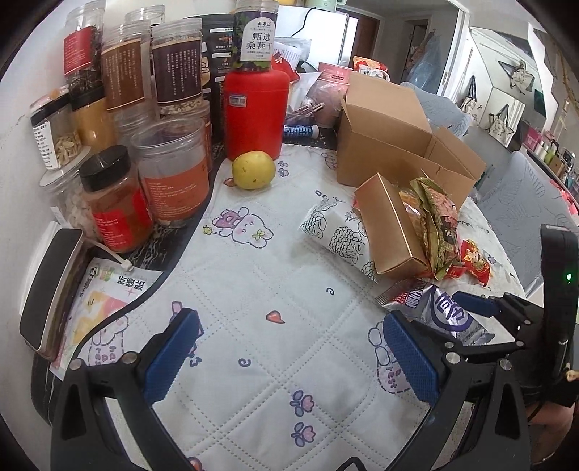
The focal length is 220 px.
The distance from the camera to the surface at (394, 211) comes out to 18 cm.
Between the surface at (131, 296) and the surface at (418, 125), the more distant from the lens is the surface at (418, 125).
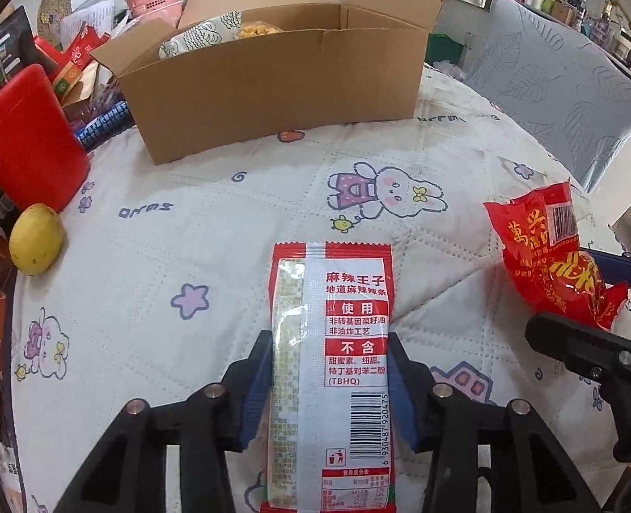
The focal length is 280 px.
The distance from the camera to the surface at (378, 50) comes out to 15 cm.
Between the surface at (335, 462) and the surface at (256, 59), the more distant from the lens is the surface at (256, 59).
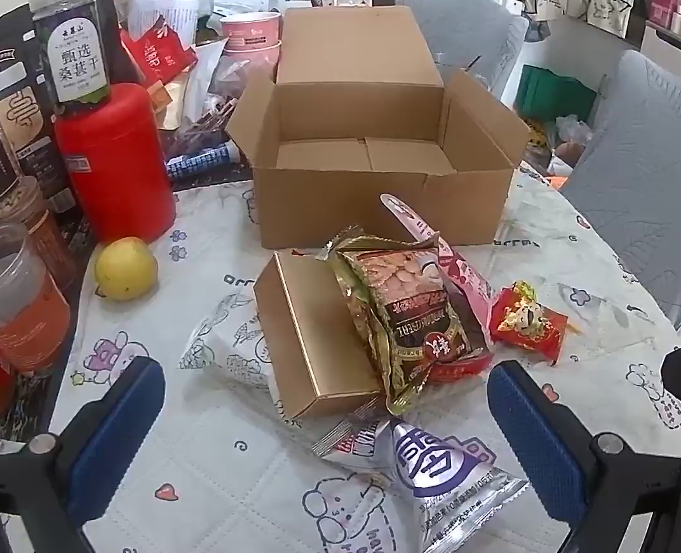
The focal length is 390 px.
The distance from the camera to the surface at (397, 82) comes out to 47 cm.
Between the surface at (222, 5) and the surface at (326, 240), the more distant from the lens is the surface at (222, 5).
